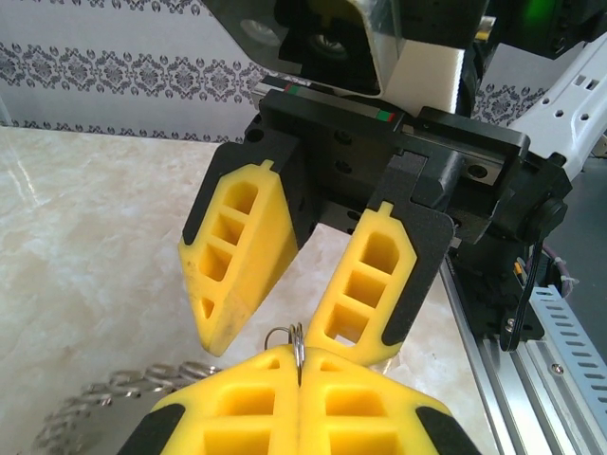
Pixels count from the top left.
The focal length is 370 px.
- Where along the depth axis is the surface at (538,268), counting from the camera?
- 39.9 cm
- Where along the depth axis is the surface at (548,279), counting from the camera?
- 43.1 cm
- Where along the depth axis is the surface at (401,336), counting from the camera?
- 10.1 cm
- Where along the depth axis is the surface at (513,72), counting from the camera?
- 58.4 cm
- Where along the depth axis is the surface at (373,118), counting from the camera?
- 12.1 cm
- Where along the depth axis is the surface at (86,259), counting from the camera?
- 40.3 cm
